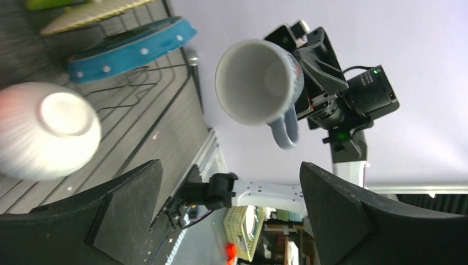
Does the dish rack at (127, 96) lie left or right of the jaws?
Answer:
left
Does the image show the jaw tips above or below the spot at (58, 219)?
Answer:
above
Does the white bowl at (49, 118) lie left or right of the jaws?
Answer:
left
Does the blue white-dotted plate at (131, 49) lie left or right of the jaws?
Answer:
left
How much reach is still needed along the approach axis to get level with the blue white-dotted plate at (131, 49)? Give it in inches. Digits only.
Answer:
6.8
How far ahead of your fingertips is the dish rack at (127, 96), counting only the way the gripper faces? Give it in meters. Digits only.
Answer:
0.287
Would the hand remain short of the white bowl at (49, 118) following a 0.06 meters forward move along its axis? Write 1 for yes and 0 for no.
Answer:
1
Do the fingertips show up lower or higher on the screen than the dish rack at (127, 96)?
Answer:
lower
